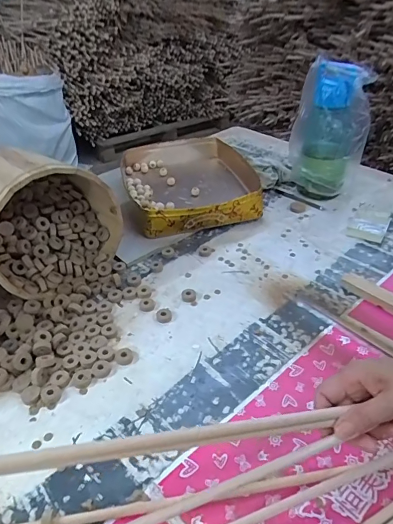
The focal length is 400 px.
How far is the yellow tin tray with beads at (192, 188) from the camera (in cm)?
98.0
